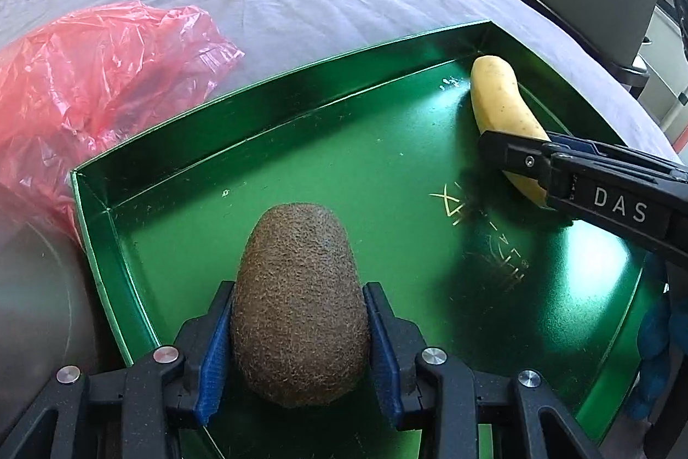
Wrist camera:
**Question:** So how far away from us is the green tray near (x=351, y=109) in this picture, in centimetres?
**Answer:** 17.9 centimetres

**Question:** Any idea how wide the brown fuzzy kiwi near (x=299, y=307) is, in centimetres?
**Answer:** 4.0 centimetres

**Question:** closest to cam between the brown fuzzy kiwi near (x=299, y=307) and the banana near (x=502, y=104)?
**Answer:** the brown fuzzy kiwi

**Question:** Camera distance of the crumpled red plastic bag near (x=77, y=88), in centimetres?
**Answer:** 12.8 centimetres

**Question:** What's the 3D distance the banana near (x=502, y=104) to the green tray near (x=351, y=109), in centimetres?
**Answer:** 8.7 centimetres

